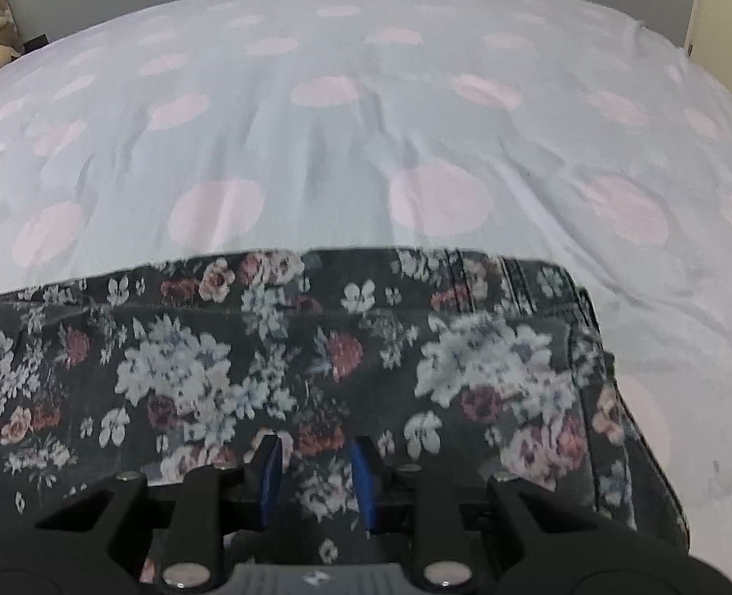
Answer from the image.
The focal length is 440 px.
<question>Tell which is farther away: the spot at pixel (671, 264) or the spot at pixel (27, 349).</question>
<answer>The spot at pixel (671, 264)</answer>
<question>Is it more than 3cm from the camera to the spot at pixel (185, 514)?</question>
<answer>Yes</answer>
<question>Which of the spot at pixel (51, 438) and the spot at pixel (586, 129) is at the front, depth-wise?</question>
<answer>The spot at pixel (51, 438)</answer>
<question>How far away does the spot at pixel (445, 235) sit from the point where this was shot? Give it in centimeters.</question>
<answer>26.5cm</answer>
